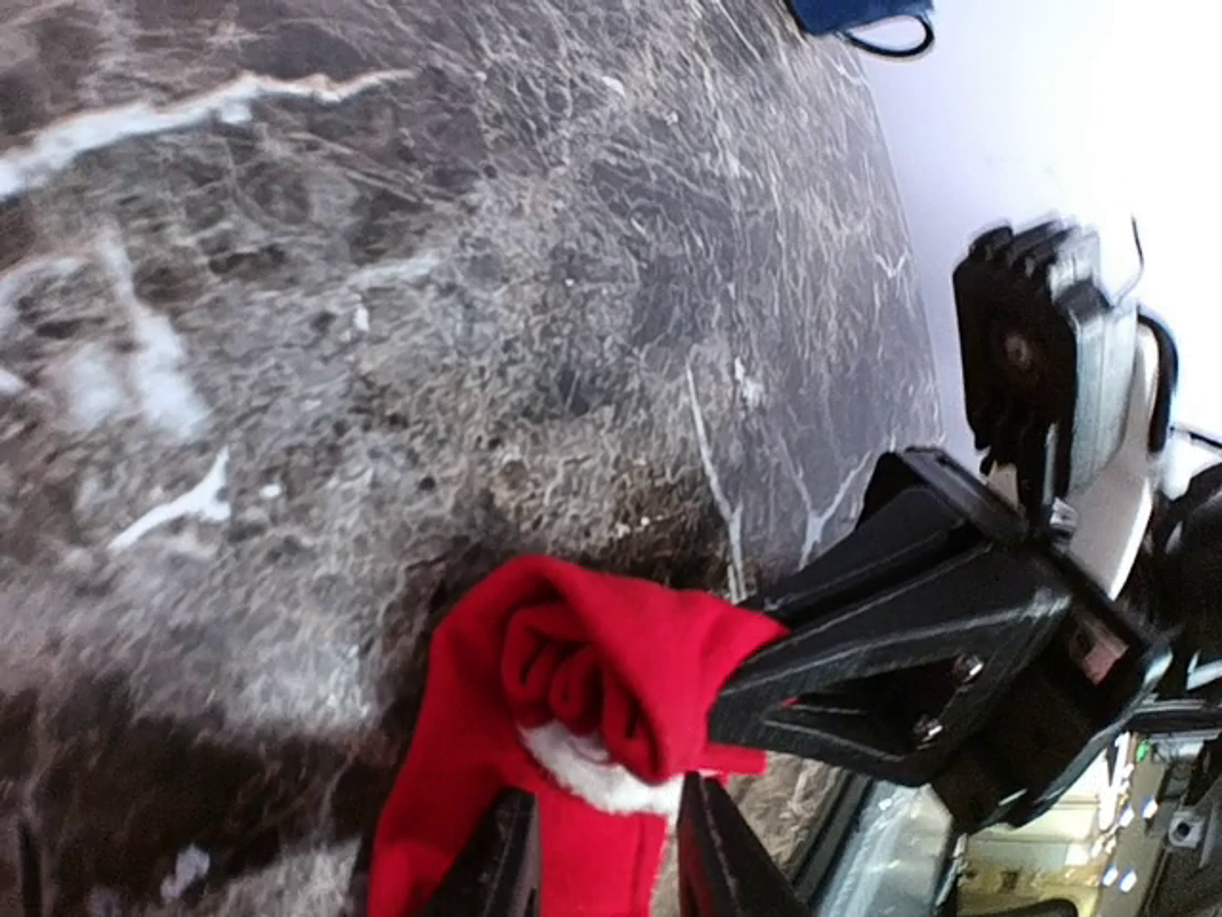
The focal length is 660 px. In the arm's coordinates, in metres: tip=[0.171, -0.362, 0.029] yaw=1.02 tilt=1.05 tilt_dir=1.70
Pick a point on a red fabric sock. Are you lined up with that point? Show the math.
Red fabric sock: pixel (558, 650)
Going straight down, the gripper lands at: (553, 789)
Offset right in the picture ~ -0.002 m
Offset up in the picture ~ 0.024 m
Picture right, in the arm's axes = (cos(yaw), sin(yaw)) = (cos(1.02), sin(1.02)) = (0.523, 0.852)
Picture up, in the arm's axes = (-sin(yaw), cos(yaw)) = (-0.852, 0.523)
Move = offset right * picture right + offset up * picture up = -0.002 * (0.523, 0.852) + 0.024 * (-0.852, 0.523) = (-0.021, 0.011) m
New position = tip + move = (0.171, -0.362) + (-0.021, 0.011) = (0.150, -0.351) m
Distance to move = sqrt((-0.021)**2 + 0.011**2) = 0.024 m
Lined up (within 0.02 m)? 0.024 >= 0.02, so no
